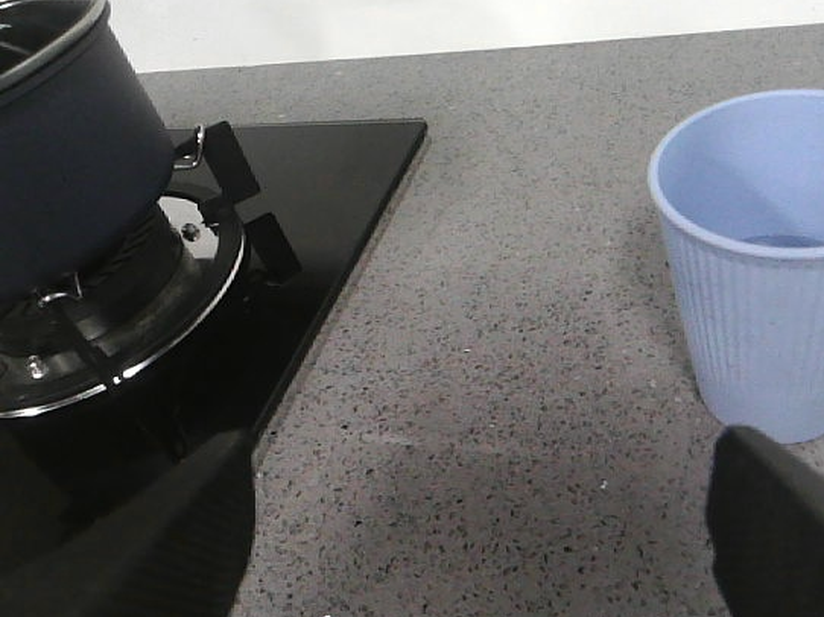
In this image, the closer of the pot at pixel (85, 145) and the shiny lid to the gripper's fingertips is the pot.
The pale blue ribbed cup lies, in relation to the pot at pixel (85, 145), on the right side of it in the image.
